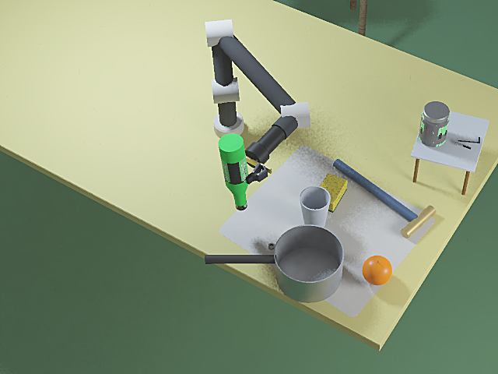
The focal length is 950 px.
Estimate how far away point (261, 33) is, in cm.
291.8
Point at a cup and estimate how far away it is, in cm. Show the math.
Location: (314, 205)
Edge pixels: (311, 224), (316, 186)
Span in the image = sqrt((316 - 311)^2 + (224 - 186)^2) = 38 px
Physical span: about 9.7 cm
Distance = focal length * physical span / span in the image = 950 * 9.7 / 38 = 242.5 cm
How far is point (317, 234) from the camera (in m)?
2.37
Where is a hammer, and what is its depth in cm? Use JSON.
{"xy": [388, 200], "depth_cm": 246.9}
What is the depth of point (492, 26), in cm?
404.1
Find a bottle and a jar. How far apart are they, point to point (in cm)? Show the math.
Bottle: pixel (234, 167), depth: about 225.6 cm
Jar: pixel (434, 124), depth: about 237.4 cm
Offset in the image plane: about 51.1 cm
Depth offset = 237.4 - 225.6 = 11.8 cm
Distance = sqrt(offset in the image plane^2 + depth offset^2) = sqrt(51.1^2 + 11.8^2) = 52.4 cm
